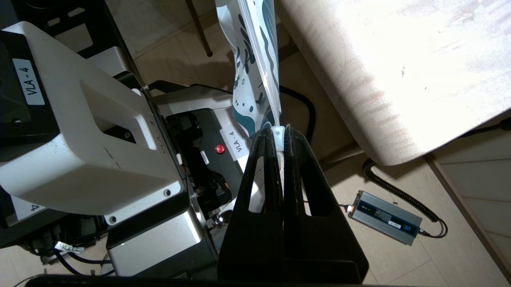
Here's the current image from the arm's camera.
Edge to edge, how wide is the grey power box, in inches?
4.1 inches wide.
